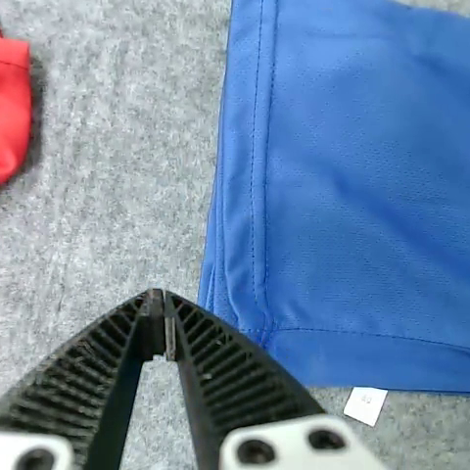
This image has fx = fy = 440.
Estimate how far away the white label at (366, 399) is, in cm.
18.9
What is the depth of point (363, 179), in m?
0.186
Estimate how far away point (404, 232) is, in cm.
18.6
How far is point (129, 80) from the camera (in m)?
0.191
